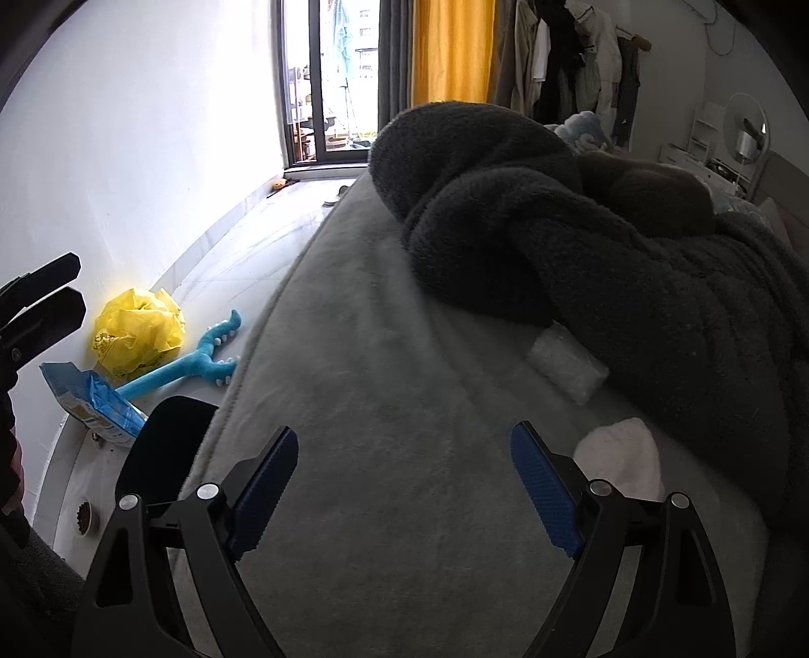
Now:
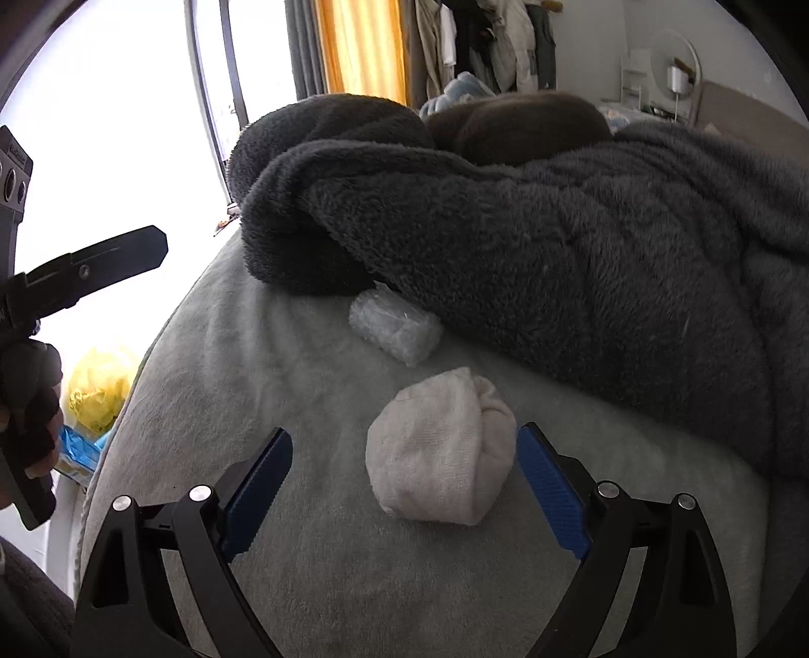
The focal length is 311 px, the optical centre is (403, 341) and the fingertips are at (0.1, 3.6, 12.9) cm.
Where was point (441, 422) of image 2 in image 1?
[638, 460]
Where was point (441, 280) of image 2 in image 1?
[625, 343]
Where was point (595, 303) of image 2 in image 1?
[711, 385]
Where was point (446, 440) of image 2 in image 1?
[643, 474]
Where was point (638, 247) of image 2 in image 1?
[738, 345]
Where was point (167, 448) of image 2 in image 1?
[343, 467]
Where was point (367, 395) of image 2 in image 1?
[551, 426]
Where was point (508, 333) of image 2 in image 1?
[654, 394]
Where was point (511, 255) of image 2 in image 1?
[676, 338]
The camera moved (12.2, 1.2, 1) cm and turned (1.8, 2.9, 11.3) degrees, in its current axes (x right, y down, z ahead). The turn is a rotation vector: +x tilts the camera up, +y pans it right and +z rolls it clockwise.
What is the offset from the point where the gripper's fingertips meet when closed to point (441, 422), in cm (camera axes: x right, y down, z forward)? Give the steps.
In image 1: (638, 460)
Lens distortion: too large to triangulate
Estimated depth ≈ 11.9 cm
Right of the camera = (x − centre x) × depth / focal length = (441 − 403) × 11.9 / 311 = 1.5 cm
Down from the camera = (y − centre y) × depth / focal length = (422 − 341) × 11.9 / 311 = 3.1 cm
From the fingertips = (right, down, depth) − fingertips = (1.5, 3.1, 11.9) − (0.1, 3.6, 12.9) = (1.4, -0.5, -1.0) cm
Is that point where the fingertips would close? yes
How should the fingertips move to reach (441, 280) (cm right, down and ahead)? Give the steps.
In image 1: (625, 343)
Lens distortion: too large to triangulate
Estimated depth ≈ 17.2 cm
Right of the camera = (x − centre x) × depth / focal length = (441 − 403) × 17.2 / 311 = 2.1 cm
Down from the camera = (y − centre y) × depth / focal length = (280 − 341) × 17.2 / 311 = -3.4 cm
From the fingertips = (right, down, depth) − fingertips = (2.1, -3.4, 17.2) − (0.1, 3.6, 12.9) = (2.0, -7.0, 4.3) cm
Is that point where the fingertips would close? no
